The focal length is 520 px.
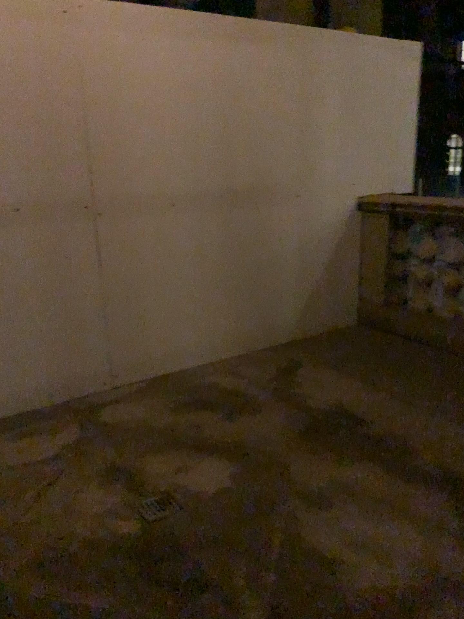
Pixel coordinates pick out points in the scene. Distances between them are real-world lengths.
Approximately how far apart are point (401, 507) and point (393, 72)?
2991mm

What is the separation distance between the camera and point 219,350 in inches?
137

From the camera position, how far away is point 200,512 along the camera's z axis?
1.99 m

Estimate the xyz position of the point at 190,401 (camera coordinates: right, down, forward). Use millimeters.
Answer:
(-225, 553, 2904)

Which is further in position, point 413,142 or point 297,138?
point 413,142

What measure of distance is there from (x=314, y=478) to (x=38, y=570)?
1.10 metres

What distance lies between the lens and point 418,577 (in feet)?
5.45

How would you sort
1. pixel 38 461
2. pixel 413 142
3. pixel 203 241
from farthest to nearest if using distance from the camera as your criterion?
pixel 413 142
pixel 203 241
pixel 38 461

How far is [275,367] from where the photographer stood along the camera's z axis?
3.32 m

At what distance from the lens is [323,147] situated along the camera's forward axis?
3590mm

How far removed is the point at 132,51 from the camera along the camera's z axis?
2.77 m

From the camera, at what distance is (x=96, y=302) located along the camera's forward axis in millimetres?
2959

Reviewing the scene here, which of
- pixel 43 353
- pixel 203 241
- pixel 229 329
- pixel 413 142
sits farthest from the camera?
pixel 413 142

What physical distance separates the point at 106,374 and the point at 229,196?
4.40 ft

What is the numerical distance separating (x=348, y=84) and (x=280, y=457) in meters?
2.57

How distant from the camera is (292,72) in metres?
3.32

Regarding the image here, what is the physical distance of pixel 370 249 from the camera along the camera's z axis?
395 cm

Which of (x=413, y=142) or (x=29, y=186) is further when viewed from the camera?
(x=413, y=142)

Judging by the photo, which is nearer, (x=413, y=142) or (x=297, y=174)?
(x=297, y=174)

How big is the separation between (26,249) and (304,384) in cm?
173

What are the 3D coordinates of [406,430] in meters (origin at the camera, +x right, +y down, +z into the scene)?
(0.85, 0.62, 2.53)

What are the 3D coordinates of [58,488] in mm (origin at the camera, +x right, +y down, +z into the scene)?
(-717, 769, 2148)

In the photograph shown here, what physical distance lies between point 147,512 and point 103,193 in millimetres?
1693
